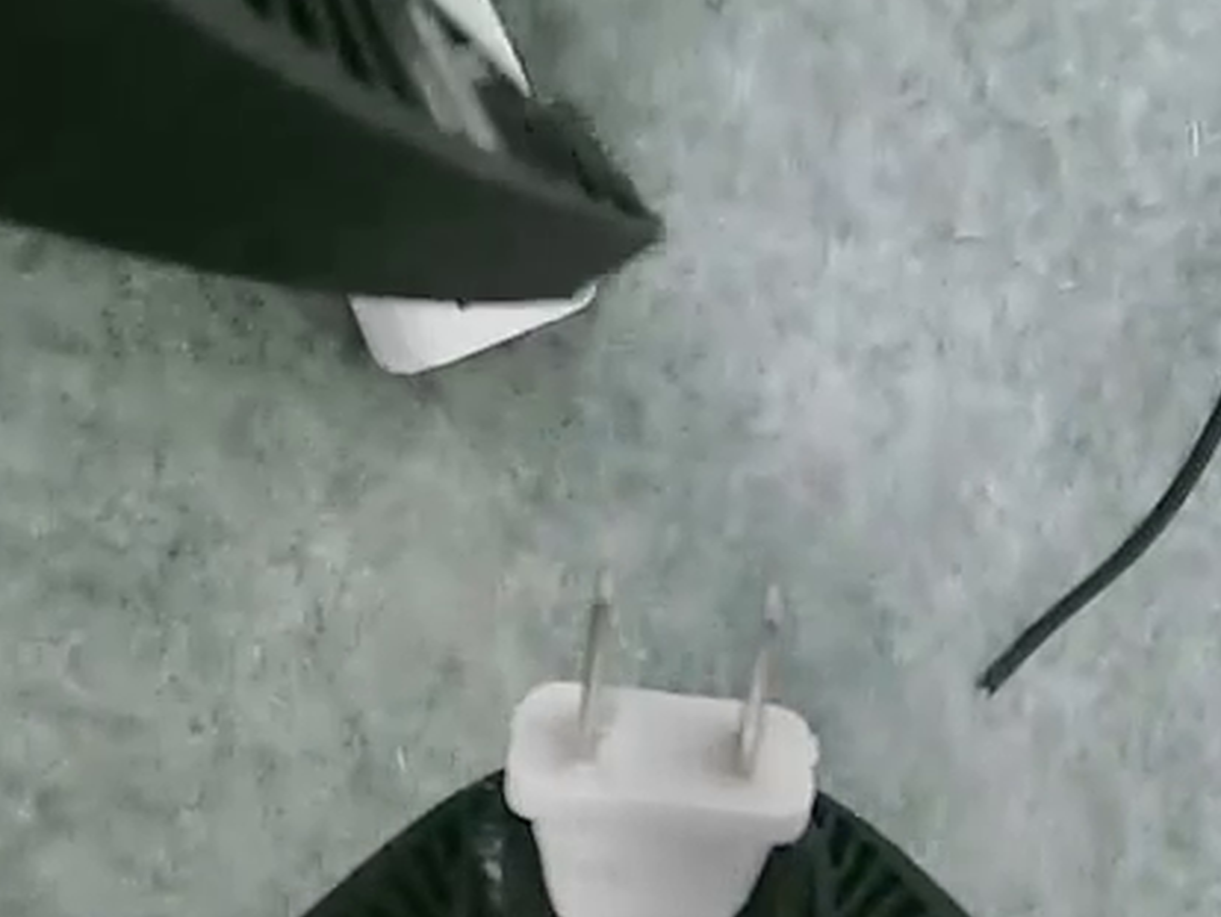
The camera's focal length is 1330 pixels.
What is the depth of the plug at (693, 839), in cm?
10.7
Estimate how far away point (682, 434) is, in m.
0.220
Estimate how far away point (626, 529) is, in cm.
21.7
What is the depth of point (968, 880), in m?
0.265
